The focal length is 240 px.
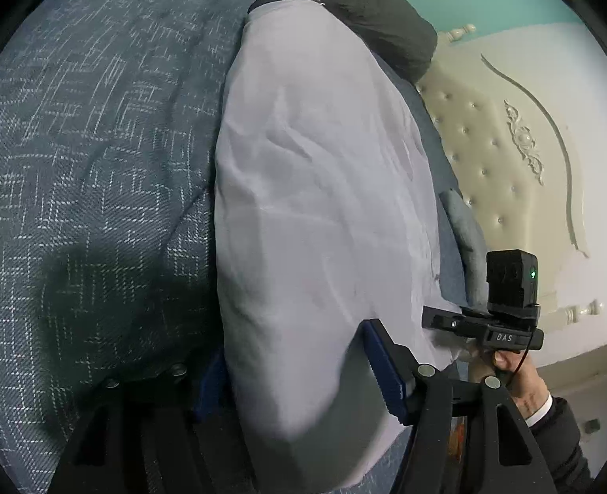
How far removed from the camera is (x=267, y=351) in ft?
0.269

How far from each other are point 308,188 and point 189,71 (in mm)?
105

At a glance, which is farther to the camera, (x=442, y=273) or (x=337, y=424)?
(x=442, y=273)

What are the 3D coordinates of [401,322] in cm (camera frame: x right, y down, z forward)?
(6.2, 4.7, 14.2)

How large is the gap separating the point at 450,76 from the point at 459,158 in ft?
1.465

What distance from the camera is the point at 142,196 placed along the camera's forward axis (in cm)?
8.2

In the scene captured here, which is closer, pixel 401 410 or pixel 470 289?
pixel 401 410

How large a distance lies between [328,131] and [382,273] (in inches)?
3.35

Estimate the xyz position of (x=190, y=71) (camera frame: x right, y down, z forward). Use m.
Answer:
(-0.067, -0.106, 0.107)

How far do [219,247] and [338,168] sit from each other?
0.233ft

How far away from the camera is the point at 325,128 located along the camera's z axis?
124 millimetres

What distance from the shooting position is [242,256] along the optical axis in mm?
91

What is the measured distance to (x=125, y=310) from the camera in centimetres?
6.9

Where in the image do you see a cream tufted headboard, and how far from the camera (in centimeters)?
(498, 144), 66.9 centimeters

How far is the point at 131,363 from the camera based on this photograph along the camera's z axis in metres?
0.065

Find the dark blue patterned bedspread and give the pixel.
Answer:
[83, 163]

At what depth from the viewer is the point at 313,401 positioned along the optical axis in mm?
87

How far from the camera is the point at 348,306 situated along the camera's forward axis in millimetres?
110

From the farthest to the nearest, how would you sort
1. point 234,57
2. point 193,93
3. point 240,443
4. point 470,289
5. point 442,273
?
point 470,289 → point 442,273 → point 234,57 → point 193,93 → point 240,443
